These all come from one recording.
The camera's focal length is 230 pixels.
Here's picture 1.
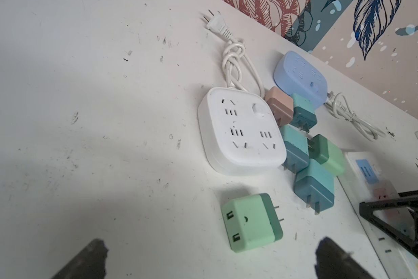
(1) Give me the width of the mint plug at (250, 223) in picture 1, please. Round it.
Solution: 0.05 m
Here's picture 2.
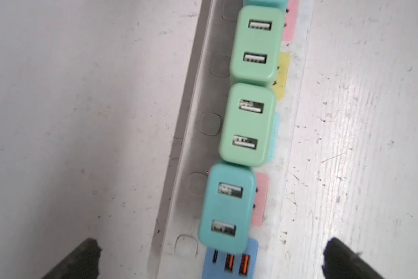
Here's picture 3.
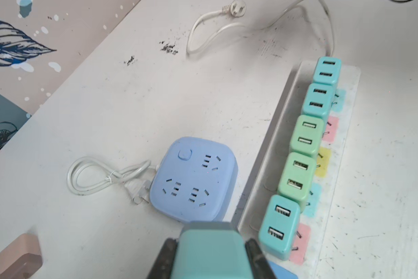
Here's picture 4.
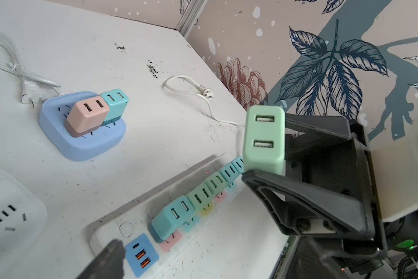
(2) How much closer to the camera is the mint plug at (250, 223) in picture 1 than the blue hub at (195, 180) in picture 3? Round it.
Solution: 0.08 m
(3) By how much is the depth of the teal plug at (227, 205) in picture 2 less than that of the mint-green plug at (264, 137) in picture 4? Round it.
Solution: 0.03 m
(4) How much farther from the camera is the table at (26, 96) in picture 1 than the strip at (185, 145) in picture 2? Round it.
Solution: 0.03 m
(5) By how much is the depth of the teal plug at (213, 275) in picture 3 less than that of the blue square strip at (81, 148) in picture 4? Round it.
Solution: 0.25 m
